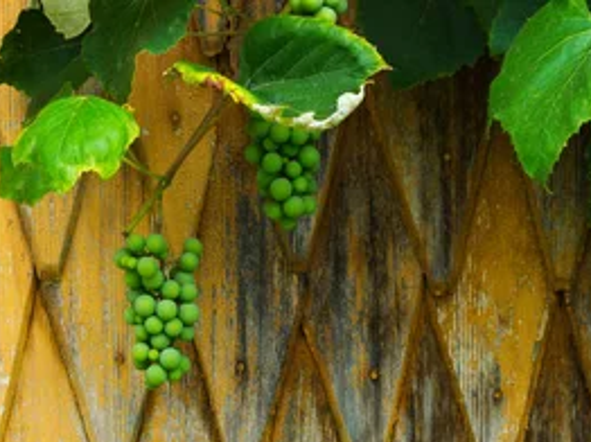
The green grape cluster seen at (161, 305): how wide?
Answer: about 0.05 meters
The green grape cluster seen at (161, 305) vs the grape leaf seen at (296, 71): which is larger in real life?
Answer: the grape leaf
